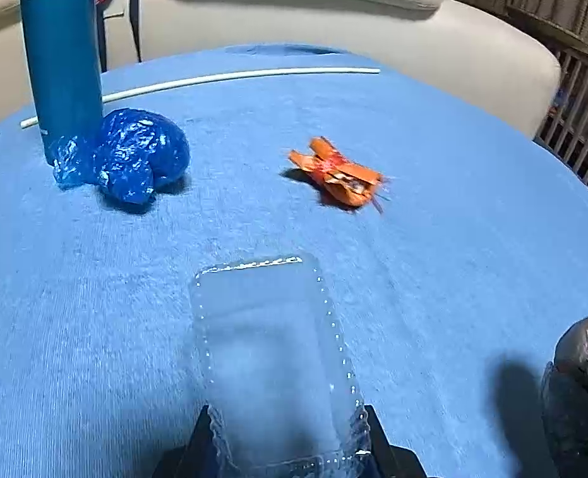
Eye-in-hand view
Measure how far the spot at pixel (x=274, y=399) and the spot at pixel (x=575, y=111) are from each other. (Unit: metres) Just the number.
2.250
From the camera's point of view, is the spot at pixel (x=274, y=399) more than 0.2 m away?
No.
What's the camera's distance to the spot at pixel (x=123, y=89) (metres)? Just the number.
0.493
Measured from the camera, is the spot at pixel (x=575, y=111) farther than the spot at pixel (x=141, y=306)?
Yes.
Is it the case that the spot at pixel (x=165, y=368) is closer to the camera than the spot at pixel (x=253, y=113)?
Yes.
